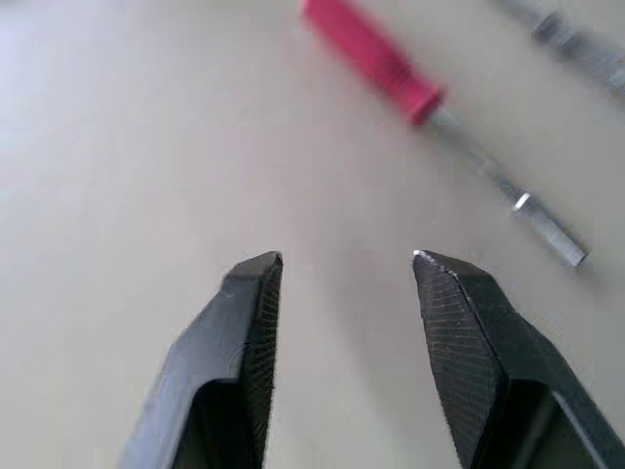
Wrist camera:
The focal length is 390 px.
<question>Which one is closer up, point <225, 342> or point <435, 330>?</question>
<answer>Closer: point <225, 342></answer>
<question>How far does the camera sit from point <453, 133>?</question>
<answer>17.3 cm.</answer>
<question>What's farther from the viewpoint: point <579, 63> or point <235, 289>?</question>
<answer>The more distant is point <579, 63>.</answer>
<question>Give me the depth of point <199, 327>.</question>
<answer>Maybe 6.5 cm.</answer>
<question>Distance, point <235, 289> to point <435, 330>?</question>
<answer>About 4.6 cm.</answer>
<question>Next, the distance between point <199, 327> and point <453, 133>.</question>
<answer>I get 14.8 cm.</answer>
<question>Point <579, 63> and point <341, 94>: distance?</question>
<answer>Around 11.1 cm.</answer>
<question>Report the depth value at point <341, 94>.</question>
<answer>Roughly 18.7 cm.</answer>
